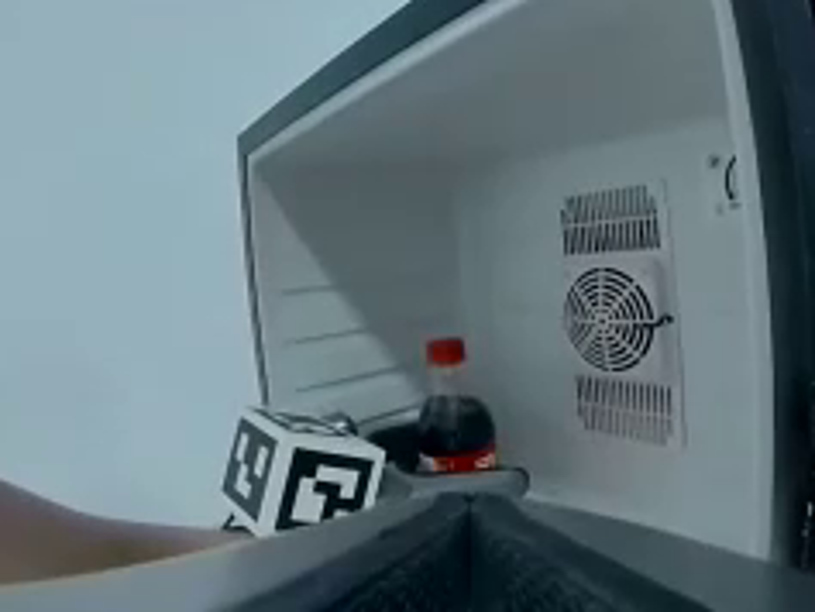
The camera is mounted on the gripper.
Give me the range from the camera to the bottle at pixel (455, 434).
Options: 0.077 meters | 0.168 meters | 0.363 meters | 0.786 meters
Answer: 0.363 meters
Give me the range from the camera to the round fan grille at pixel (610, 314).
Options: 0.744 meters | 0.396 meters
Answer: 0.396 meters
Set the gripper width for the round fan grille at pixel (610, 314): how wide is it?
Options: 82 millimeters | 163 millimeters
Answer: 82 millimeters
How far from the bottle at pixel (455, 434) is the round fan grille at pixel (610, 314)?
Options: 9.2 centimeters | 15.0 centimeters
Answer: 15.0 centimeters
